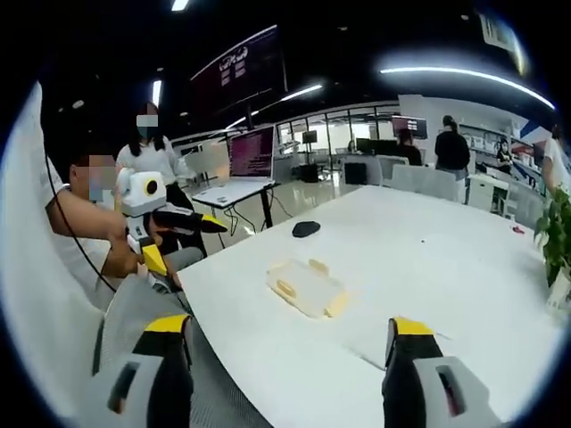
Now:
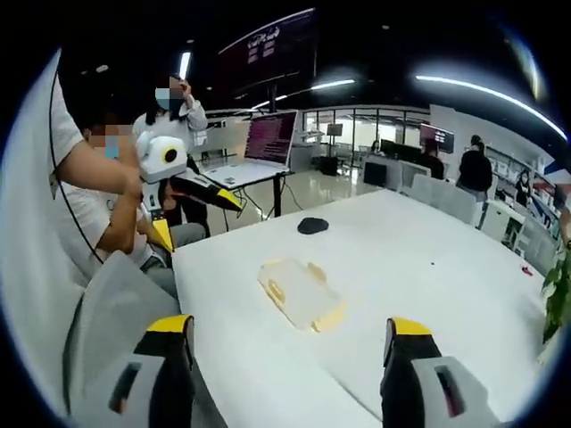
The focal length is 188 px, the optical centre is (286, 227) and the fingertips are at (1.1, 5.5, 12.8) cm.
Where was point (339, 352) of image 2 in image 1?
[354, 331]
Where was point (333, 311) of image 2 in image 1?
[340, 297]
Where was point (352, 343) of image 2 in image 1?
[364, 321]
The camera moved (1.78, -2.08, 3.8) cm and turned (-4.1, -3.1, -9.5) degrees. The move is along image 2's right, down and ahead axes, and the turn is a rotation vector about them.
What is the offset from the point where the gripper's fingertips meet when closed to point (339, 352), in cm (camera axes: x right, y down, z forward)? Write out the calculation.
Match in image 1: (354, 331)
Lens distortion: too large to triangulate
Depth by eye ≈ 23.8 cm
Right of the camera ≈ 8.3 cm
Down from the camera ≈ 19.6 cm
From the fingertips = (right, down, depth) - fingertips = (8.3, 19.6, 23.8) - (1.1, 5.5, 12.8) = (7.2, 14.1, 11.0) cm
If I closed now, would that point be between the fingertips? no
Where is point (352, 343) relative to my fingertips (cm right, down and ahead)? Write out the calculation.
Match in image 1: (364, 321)
Lens distortion: too large to triangulate
Depth by eye ≈ 25.0 cm
Right of the camera ≈ 10.8 cm
Down from the camera ≈ 19.0 cm
From the fingertips = (right, down, depth) - fingertips = (10.8, 19.0, 25.0) - (1.1, 5.5, 12.8) = (9.7, 13.5, 12.2) cm
If I closed now, would that point be between the fingertips? no
